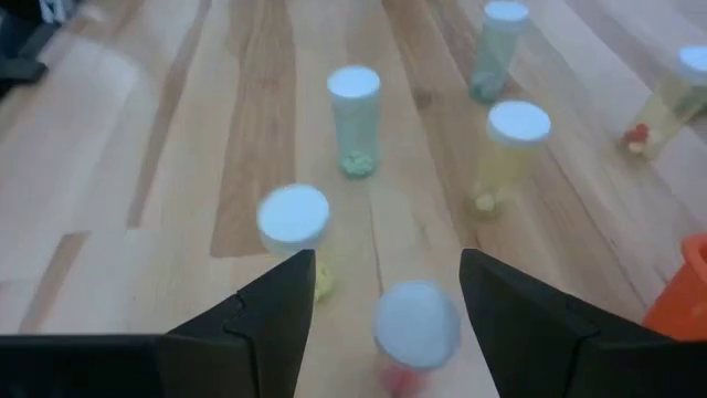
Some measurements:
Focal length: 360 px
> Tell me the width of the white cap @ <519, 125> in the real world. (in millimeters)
27 mm.
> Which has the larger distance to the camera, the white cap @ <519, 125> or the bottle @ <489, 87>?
The bottle.
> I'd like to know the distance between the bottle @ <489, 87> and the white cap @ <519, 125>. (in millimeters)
110 mm.
